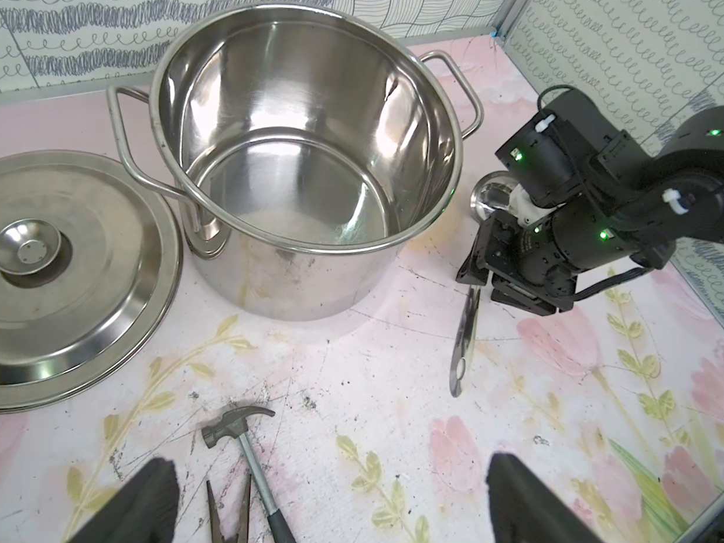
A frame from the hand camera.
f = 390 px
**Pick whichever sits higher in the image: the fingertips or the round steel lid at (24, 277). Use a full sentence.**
In the image, the round steel lid at (24, 277) appears higher than the fingertips.

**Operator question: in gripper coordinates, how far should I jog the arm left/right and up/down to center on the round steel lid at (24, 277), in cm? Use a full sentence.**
In the gripper's frame, pointing the fingers straight at the round steel lid at (24, 277) calls for a shift of 28.9 centimeters to the left and 9.7 centimeters down.

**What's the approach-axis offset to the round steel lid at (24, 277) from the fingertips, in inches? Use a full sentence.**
Only counting the approach direction, the round steel lid at (24, 277) is forward of the fingertip plane by 10.3 inches.

